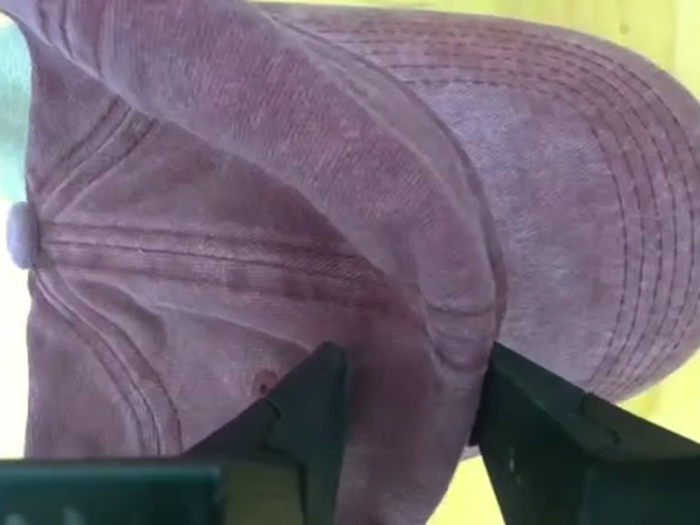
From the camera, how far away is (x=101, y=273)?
0.127 metres

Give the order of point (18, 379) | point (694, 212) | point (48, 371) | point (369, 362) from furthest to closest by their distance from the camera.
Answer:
point (18, 379) > point (48, 371) > point (694, 212) > point (369, 362)

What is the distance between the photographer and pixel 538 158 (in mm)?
107

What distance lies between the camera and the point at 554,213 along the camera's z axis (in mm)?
109

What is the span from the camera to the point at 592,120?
10.8 centimetres

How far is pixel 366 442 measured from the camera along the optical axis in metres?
0.092

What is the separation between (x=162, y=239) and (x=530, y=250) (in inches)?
3.48

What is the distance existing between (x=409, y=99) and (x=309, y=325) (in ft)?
0.171

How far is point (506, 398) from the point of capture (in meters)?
0.081

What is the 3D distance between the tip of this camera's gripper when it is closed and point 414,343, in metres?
0.022

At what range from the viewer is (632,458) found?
2.11 inches

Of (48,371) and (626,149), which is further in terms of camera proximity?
(48,371)

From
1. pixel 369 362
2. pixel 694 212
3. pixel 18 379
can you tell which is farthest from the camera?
pixel 18 379

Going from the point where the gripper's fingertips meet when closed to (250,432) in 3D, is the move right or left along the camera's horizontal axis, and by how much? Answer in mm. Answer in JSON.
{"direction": "left", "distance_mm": 26}

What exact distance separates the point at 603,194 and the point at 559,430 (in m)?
0.068

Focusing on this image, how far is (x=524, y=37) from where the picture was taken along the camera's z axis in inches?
4.33

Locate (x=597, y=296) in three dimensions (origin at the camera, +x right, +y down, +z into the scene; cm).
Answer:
(6.1, 0.9, 11.5)

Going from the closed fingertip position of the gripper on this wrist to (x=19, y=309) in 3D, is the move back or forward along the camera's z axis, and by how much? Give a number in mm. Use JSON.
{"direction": "forward", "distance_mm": 111}

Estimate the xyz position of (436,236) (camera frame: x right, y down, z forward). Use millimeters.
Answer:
(15, -4, 80)

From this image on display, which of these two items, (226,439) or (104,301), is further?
(104,301)

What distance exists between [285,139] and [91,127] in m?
0.065

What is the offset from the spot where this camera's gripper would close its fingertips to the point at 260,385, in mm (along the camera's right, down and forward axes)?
(-33, 9, 2)

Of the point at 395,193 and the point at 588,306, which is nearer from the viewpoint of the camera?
the point at 395,193

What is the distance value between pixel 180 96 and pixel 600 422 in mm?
92

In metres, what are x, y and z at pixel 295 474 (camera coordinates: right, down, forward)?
(-0.007, 0.026, 0.057)

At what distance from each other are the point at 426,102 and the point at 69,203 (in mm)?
96

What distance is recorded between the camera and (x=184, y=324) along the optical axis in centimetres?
12.0
